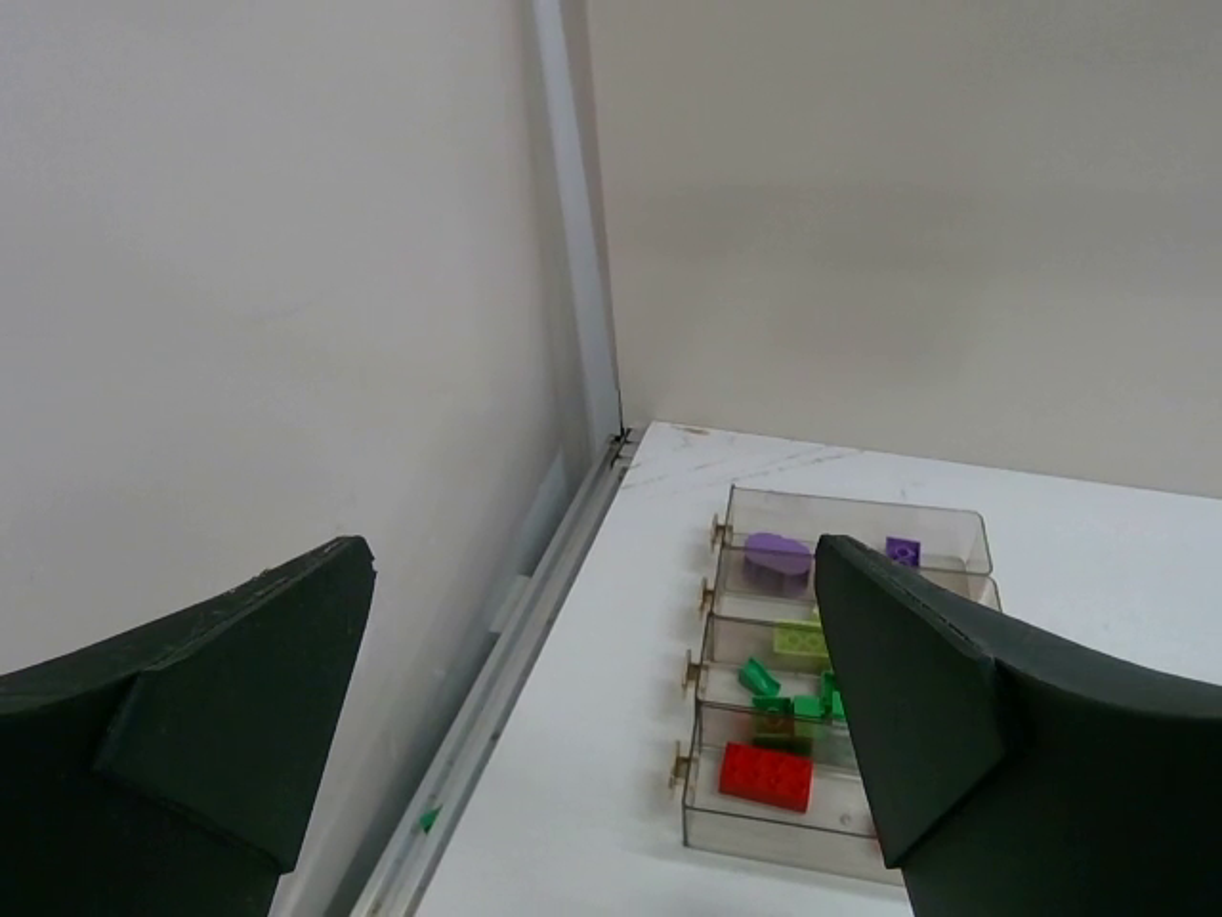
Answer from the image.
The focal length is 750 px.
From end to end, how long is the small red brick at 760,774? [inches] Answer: Roughly 2.5 in.
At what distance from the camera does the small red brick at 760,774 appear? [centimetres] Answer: Roughly 53.7 cm from the viewpoint.
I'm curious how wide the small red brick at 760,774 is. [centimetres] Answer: My estimate is 3.5 cm.
